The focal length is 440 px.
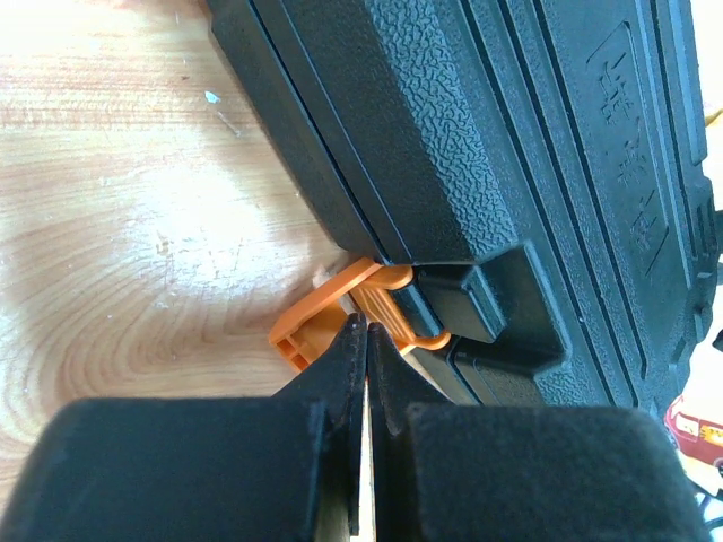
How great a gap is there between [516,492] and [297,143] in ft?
0.370

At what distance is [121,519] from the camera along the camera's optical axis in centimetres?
2.8

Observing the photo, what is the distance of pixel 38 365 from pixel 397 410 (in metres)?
0.088

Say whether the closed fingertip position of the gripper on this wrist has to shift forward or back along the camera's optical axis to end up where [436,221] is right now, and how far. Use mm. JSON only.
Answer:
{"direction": "back", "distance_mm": 37}

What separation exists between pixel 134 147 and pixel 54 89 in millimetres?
20

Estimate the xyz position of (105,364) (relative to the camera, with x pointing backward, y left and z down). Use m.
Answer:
(-0.112, 0.068, 0.023)

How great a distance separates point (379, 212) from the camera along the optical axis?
12.4 centimetres

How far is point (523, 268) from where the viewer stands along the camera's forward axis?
11.9 centimetres

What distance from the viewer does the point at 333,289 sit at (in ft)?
0.456

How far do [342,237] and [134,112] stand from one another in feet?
0.219

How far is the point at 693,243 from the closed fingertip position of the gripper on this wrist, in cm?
15.0

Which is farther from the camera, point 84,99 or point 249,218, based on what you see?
point 249,218

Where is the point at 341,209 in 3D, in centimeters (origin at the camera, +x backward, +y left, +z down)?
(-13.2, 0.8, -2.0)

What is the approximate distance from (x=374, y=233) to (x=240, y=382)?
0.062m

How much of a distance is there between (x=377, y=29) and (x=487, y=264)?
6.8 cm

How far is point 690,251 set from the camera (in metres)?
0.188

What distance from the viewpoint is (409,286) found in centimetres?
13.6

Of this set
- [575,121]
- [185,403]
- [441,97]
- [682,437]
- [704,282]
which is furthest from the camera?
[682,437]

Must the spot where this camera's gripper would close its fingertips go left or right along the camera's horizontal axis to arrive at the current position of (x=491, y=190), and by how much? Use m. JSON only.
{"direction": "right", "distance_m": 0.031}

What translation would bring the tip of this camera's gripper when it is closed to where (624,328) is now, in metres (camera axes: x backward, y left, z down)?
(-0.004, -0.091, 0.000)

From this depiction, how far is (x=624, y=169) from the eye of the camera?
14.5cm

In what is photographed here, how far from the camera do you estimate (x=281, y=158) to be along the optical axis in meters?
0.136

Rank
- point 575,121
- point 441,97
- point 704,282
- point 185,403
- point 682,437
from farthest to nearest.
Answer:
1. point 682,437
2. point 704,282
3. point 575,121
4. point 441,97
5. point 185,403

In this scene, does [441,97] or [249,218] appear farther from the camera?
[249,218]

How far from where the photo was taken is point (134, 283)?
0.375ft

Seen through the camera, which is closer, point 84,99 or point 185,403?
point 185,403

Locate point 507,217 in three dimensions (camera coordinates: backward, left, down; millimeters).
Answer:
(-111, -35, -15)
